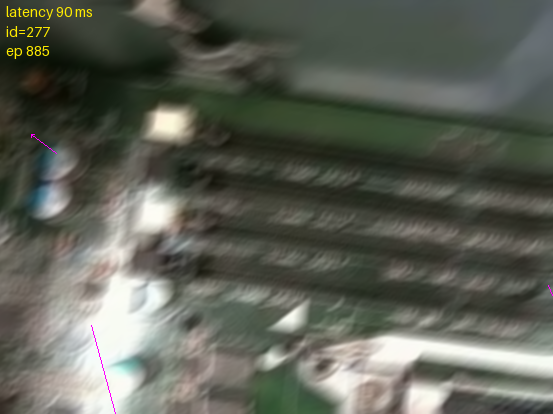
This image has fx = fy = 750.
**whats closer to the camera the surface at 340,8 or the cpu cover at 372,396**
surface at 340,8

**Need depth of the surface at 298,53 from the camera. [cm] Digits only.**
16.4

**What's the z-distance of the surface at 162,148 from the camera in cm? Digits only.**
17.7

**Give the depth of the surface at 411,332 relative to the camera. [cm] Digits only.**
17.5

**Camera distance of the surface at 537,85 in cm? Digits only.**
15.0

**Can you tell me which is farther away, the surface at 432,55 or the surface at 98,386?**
surface at 98,386

